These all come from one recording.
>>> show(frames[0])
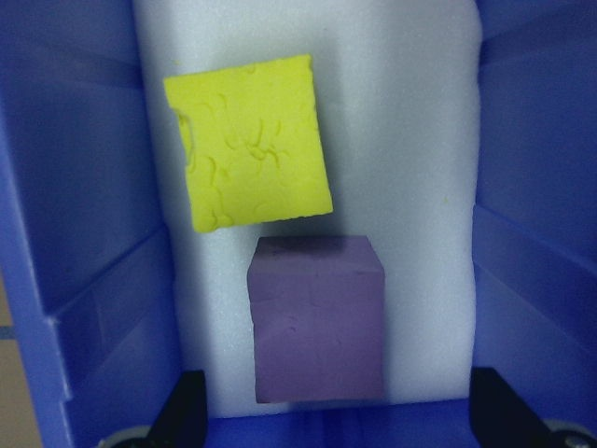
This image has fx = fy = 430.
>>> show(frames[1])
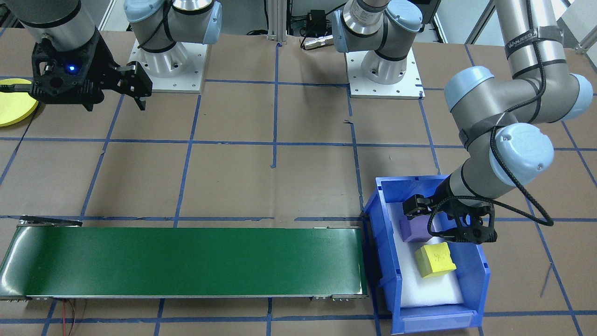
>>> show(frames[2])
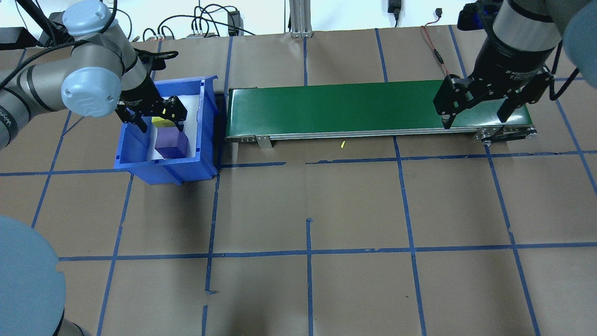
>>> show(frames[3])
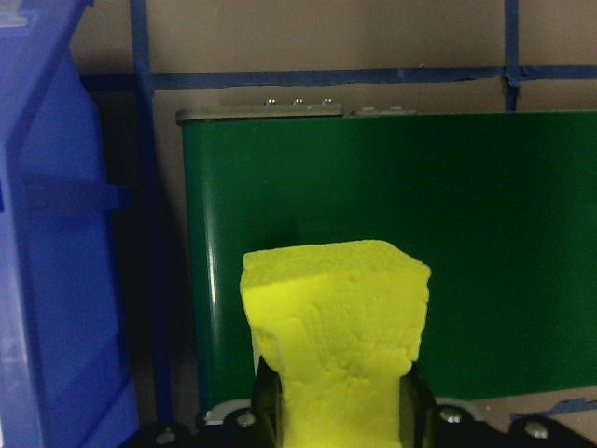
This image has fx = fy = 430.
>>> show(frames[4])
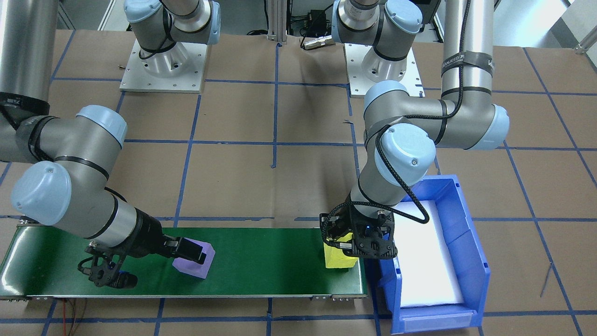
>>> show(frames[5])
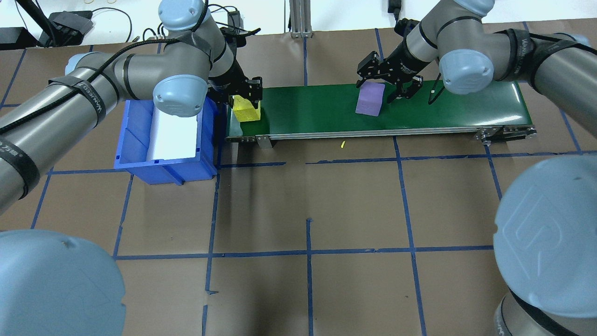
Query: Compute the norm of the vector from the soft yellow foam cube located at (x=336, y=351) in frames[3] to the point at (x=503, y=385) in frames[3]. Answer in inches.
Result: roughly 5.5 inches
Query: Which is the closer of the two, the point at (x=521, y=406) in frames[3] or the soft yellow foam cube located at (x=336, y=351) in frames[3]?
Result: I'd say the soft yellow foam cube located at (x=336, y=351) in frames[3].
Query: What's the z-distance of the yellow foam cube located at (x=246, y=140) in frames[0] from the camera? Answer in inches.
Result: Roughly 6.8 inches.
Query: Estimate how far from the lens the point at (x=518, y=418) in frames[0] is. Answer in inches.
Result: Roughly 4.4 inches from the viewpoint.
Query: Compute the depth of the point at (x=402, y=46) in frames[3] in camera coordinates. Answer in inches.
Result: I'd estimate 10.6 inches.
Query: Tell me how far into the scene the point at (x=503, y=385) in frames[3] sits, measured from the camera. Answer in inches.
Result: Depth: 9.1 inches.
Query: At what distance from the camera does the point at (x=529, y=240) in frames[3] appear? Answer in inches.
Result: Approximately 8.9 inches.
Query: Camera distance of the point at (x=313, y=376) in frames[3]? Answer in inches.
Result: Maybe 5.5 inches.
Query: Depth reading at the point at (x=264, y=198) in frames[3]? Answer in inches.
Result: The depth is 8.2 inches.
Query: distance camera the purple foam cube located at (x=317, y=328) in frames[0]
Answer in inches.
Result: Roughly 7.4 inches.
